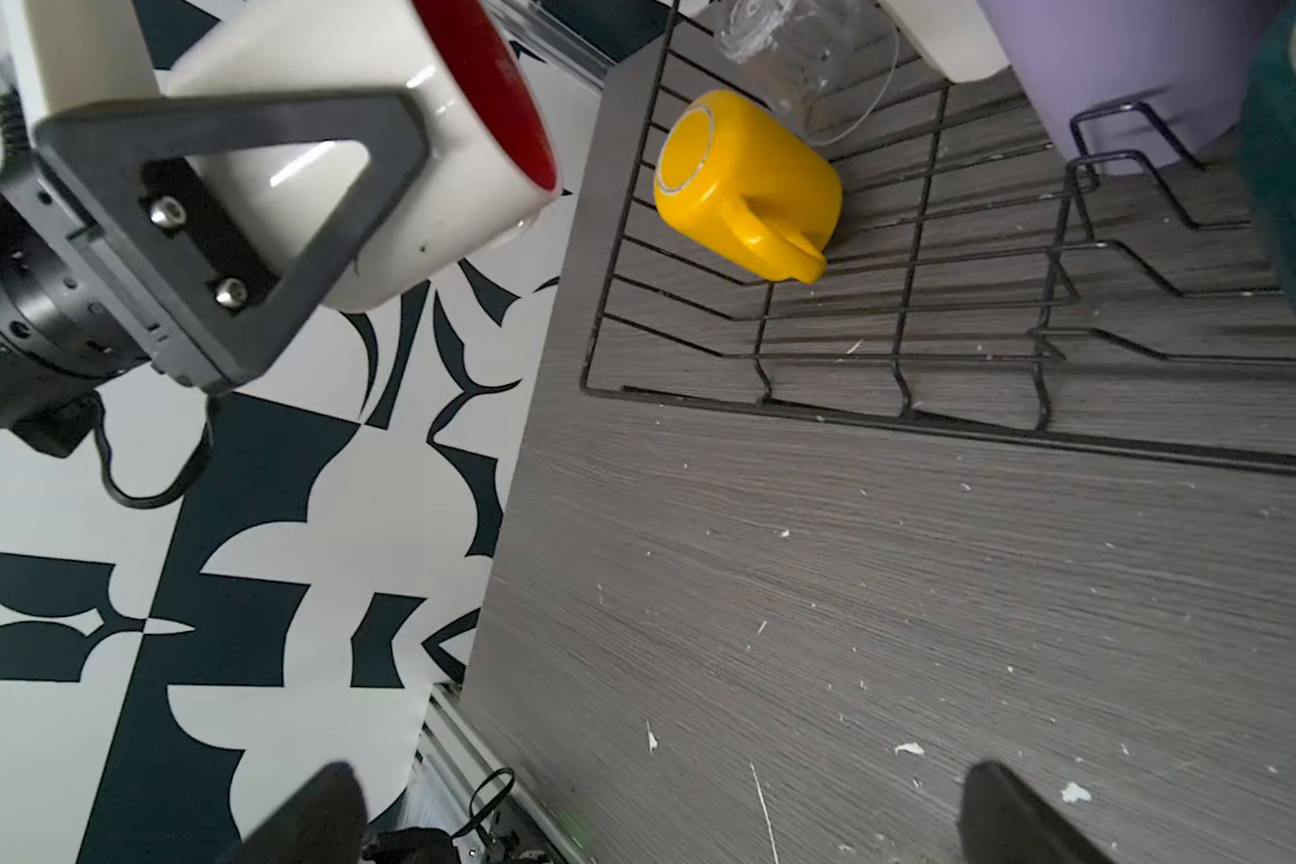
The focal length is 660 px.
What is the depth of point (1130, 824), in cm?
26.0
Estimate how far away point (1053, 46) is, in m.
0.236
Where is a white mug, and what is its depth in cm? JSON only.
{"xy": [367, 16], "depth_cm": 16.1}
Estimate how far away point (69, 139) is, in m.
0.146
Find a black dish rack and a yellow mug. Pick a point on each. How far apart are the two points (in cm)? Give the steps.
Black dish rack: pixel (1039, 299), depth ≈ 31.5 cm
Yellow mug: pixel (743, 184), depth ≈ 36.6 cm
Offset across the image ≈ 15.2 cm
Depth offset = 36.6 − 31.5 = 5.1 cm
Straight-line distance = √(offset across the image² + depth offset²) = √(15.2² + 5.1²) = 16.0 cm
